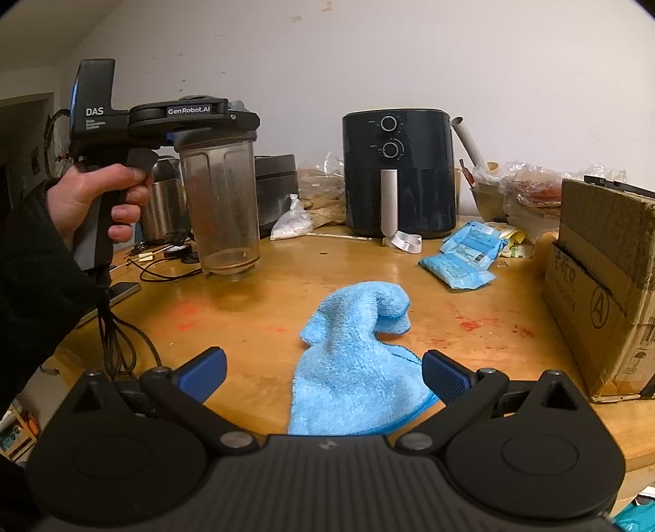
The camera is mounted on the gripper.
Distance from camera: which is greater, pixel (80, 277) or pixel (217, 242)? Pixel (217, 242) is farther.
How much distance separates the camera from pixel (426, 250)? Pixel (426, 250) sits about 581 mm away.
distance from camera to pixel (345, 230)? Approximately 773 mm.
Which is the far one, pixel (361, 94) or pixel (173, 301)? Pixel (361, 94), I'd say.
